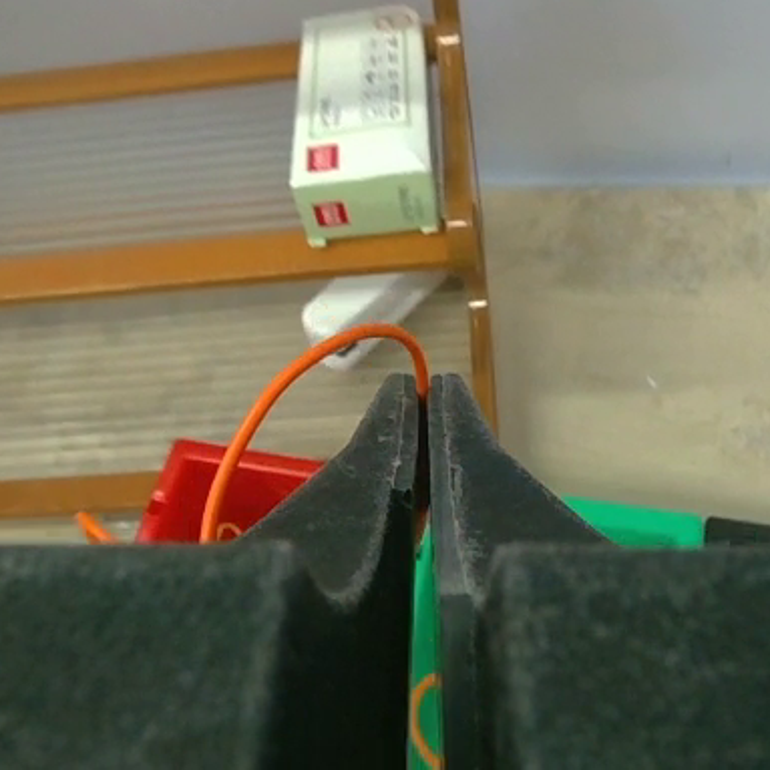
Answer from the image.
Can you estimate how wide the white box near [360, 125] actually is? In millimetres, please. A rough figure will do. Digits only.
55
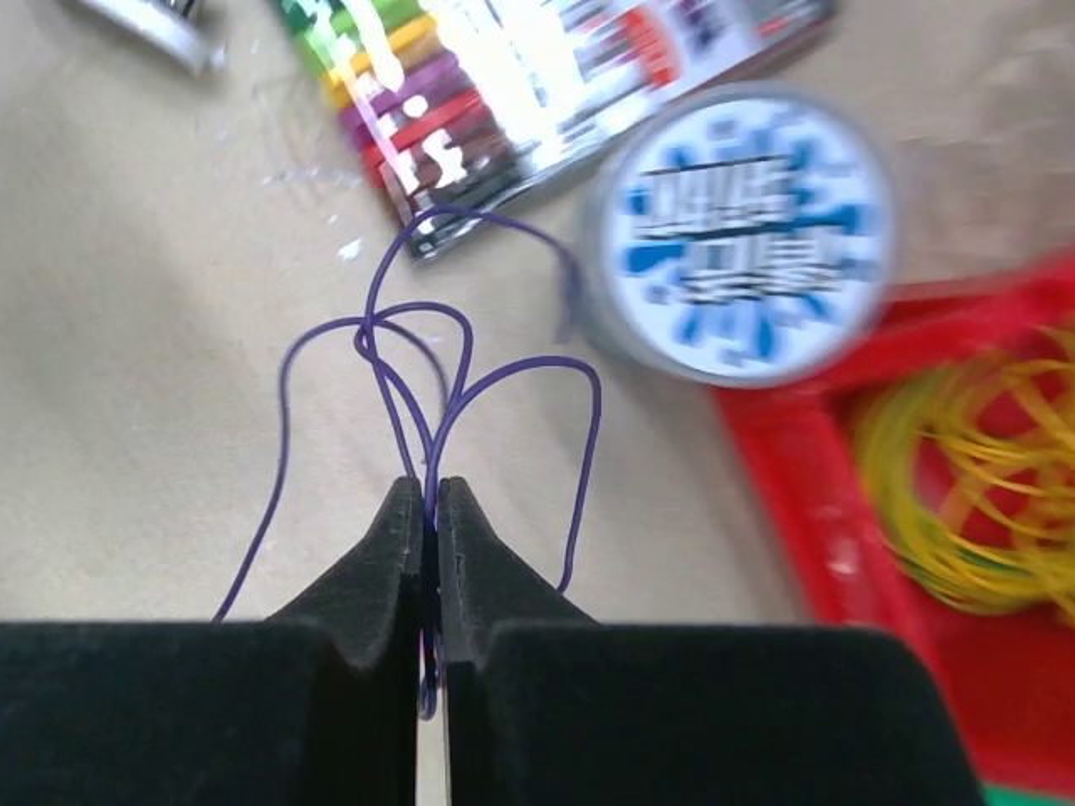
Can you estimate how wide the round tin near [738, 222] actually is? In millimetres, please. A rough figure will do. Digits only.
64
